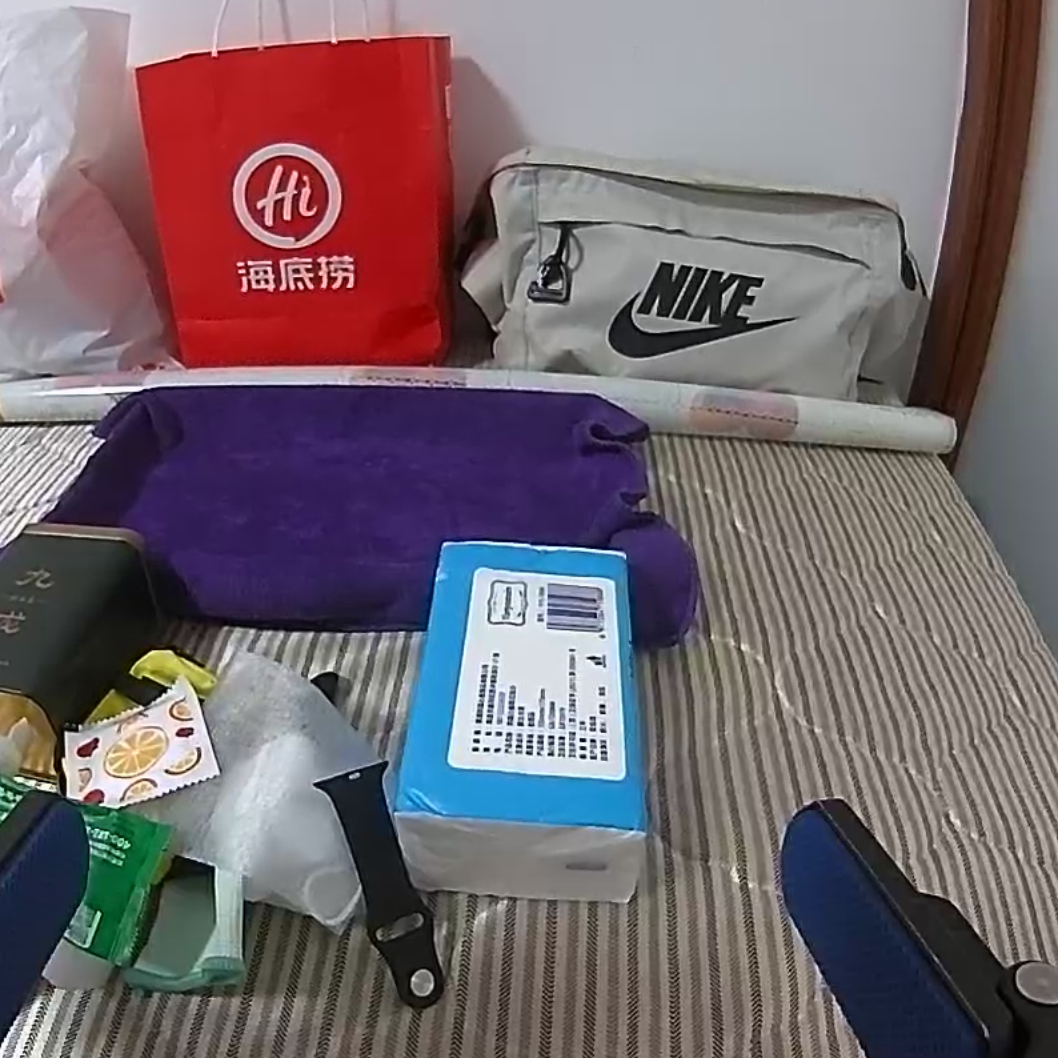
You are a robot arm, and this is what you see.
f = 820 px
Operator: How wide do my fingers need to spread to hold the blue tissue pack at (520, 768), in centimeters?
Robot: 8.7
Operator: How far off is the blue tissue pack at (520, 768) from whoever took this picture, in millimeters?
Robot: 284
